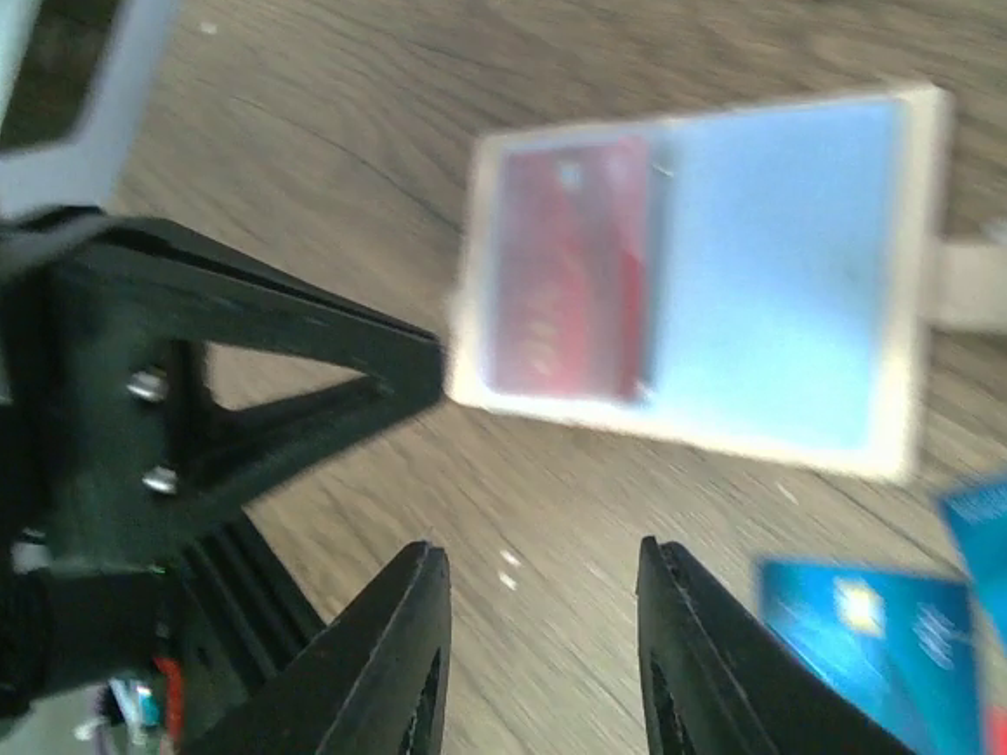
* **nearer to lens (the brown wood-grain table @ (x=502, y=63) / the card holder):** card holder
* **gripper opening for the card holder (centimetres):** 10.4
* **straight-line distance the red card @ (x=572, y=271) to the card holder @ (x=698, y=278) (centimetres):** 4.8
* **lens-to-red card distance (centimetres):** 23.7
